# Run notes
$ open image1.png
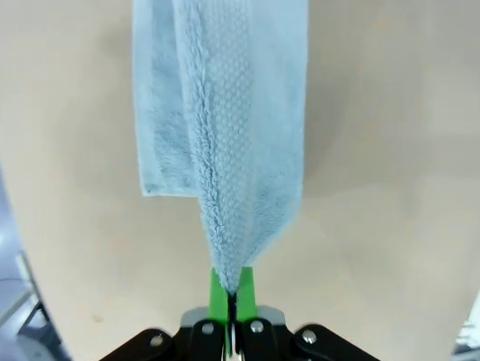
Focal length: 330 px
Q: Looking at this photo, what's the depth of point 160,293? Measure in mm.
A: 362mm
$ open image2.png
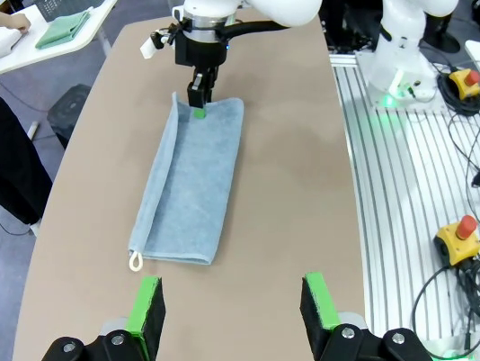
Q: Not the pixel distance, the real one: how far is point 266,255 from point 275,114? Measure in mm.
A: 291mm
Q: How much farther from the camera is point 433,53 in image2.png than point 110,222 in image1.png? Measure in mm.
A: 1700mm
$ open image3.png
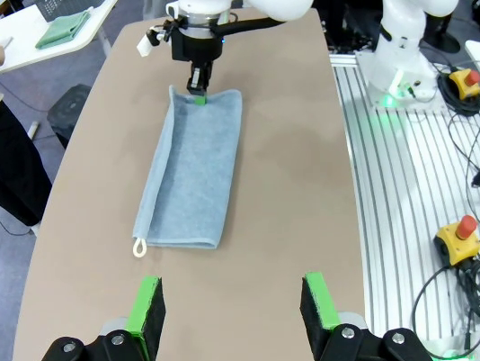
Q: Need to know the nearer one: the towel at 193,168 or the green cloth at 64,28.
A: the towel
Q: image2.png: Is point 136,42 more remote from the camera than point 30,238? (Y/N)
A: N
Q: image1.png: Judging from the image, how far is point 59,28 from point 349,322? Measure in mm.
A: 452mm
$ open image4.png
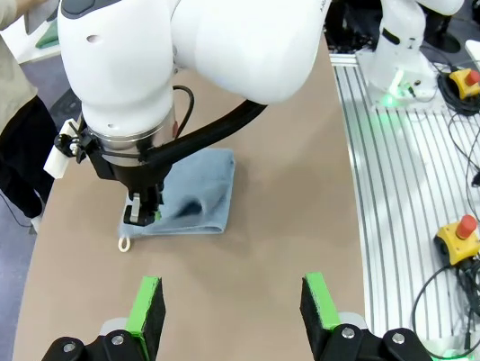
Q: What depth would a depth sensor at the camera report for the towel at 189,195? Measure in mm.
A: 561mm
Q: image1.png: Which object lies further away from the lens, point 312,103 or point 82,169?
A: point 82,169
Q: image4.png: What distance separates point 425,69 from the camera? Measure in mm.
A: 758mm
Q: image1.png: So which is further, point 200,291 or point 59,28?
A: point 200,291
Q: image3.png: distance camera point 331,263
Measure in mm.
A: 476mm
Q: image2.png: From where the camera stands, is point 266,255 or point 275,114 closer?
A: point 266,255
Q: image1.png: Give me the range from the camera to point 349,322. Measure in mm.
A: 334mm
